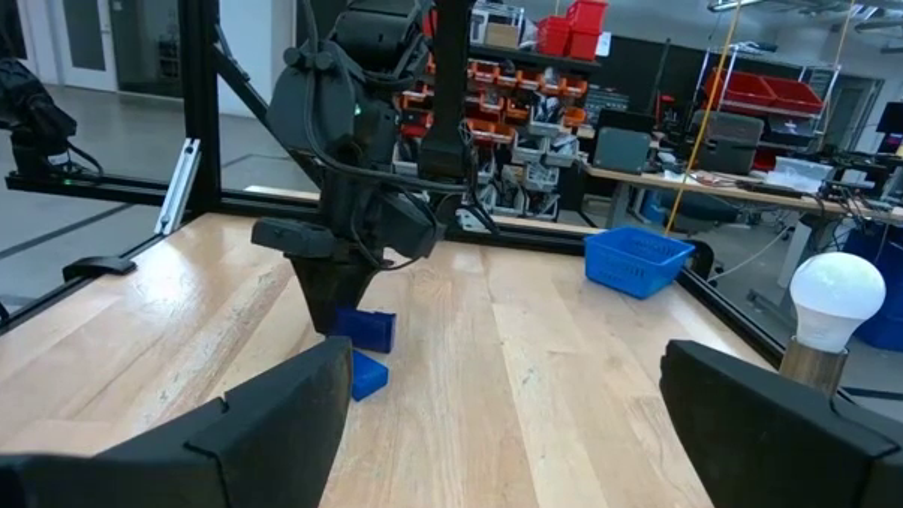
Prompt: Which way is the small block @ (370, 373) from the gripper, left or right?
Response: left

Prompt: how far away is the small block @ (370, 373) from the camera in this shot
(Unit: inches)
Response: 15.1 inches

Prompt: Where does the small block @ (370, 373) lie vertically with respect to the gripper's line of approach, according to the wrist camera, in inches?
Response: down 6.1 inches

